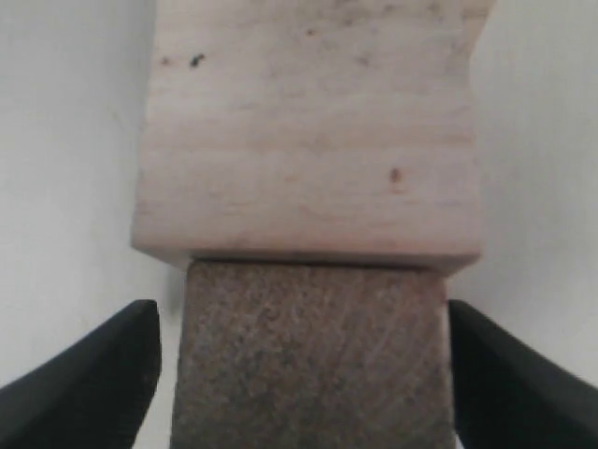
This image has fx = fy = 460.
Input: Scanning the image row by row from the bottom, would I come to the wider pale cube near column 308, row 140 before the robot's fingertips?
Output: no
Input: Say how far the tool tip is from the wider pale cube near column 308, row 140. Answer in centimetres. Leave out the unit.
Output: 6.4
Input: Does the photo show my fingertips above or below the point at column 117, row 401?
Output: above
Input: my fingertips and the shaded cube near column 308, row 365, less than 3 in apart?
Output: yes
